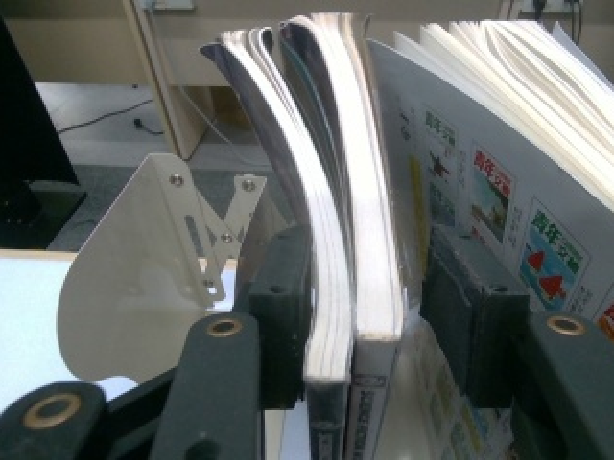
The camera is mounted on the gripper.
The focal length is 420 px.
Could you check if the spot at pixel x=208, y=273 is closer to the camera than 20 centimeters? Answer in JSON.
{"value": false}
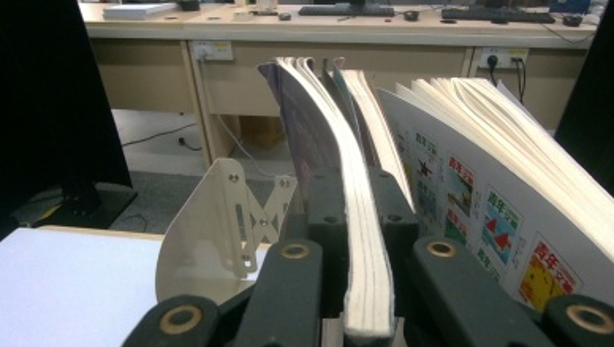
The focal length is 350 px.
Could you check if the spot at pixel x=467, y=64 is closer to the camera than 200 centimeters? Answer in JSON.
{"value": true}
